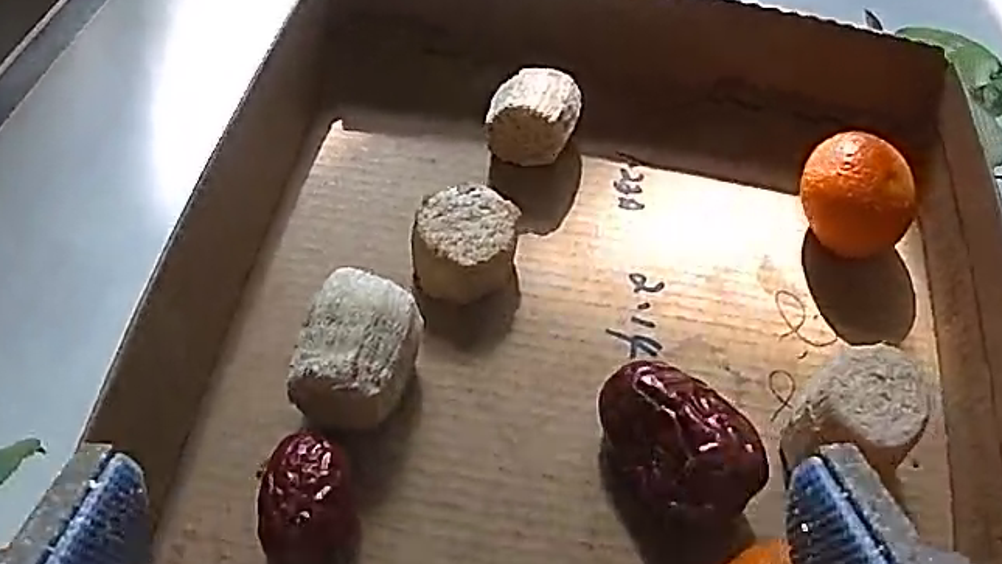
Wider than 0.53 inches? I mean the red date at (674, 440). Yes.
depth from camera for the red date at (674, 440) 7.9 inches.
